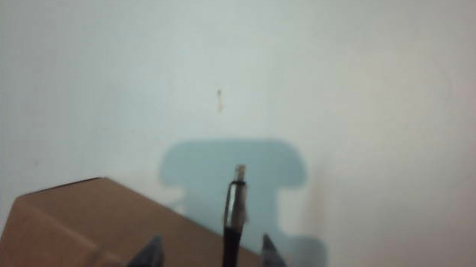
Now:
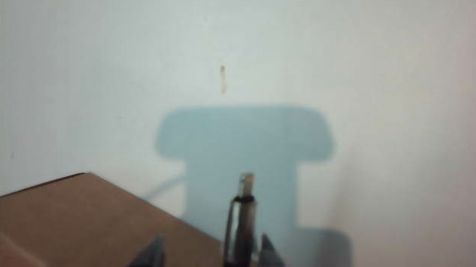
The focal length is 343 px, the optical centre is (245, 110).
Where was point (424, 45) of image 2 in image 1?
[376, 78]
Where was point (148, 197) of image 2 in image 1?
[155, 198]
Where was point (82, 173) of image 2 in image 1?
[98, 178]
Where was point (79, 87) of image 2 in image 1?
[100, 104]
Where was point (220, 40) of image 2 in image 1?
[219, 69]
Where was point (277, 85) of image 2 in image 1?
[264, 106]
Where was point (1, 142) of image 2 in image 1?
[26, 151]
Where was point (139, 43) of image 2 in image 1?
[152, 70]
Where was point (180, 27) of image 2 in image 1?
[186, 58]
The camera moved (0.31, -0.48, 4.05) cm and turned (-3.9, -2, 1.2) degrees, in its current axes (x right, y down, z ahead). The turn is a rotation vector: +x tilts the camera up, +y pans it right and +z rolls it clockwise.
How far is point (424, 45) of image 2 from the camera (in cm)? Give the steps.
Match in image 1: (376, 78)
Lens distortion: small
Without the rotation = (376, 78) rotated by (3.9, 2, -1.2) degrees = (390, 51)
Shift in x = 390 − 424 = -34 px
Pixels from centre = 390 − 245 = 145 px
Depth = (focal length × move right − pixels from centre × move ahead) ÷ shift = (343 × 0.31 − 145 × 4.05) ÷ (-34) = (106.33 − 587.25) ÷ (-34) = -480.92 ÷ (-34) = 14.1 cm
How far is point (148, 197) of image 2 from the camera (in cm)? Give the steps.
Match in image 1: (155, 198)
Lens distortion: small
Without the rotation = (155, 198) rotated by (3.9, 2, -1.2) degrees = (171, 175)
Shift in x = 171 − 148 = 23 px
Pixels from centre = 171 − 245 = -74 px
Depth = (focal length × move right − pixels from centre × move ahead) ÷ shift = (343 × 0.31 − (-74) × 4.05) ÷ 23 = (106.33 − (-299.7)) ÷ 23 = 406.03 ÷ 23 = 17.7 cm
